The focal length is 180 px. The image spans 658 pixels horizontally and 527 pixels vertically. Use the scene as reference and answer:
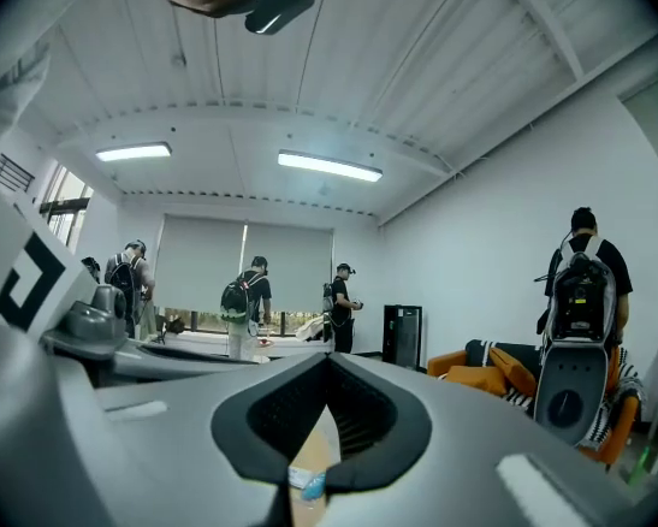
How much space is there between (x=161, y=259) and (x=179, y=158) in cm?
187.5

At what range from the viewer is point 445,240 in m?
2.115

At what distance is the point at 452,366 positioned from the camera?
1286 mm

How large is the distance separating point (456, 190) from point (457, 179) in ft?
0.470

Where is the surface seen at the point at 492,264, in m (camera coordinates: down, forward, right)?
(0.000, 1.485, 1.667)

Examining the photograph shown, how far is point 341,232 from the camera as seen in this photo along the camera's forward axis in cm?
349.8

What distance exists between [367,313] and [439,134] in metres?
2.966

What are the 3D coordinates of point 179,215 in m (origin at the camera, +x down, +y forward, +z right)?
(-0.901, 2.799, -2.793)

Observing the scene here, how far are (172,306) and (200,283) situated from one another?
2.243ft

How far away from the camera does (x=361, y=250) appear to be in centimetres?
353.9

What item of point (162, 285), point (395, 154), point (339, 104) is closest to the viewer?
point (339, 104)

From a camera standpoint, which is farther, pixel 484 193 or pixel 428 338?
pixel 428 338

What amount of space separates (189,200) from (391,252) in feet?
12.658

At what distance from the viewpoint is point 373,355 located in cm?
315.8

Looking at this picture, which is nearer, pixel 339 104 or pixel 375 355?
pixel 339 104

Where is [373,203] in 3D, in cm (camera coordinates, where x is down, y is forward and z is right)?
(-109.0, 318.4, 81.1)

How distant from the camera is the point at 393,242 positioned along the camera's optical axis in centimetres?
323.2

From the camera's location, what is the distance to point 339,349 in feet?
7.824

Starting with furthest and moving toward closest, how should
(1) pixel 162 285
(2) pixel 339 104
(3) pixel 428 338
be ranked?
(1) pixel 162 285, (3) pixel 428 338, (2) pixel 339 104

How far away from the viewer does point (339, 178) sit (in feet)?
8.231

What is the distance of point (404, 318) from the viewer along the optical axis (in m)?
2.360

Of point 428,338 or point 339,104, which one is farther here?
point 428,338

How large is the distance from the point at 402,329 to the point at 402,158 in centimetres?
215.4
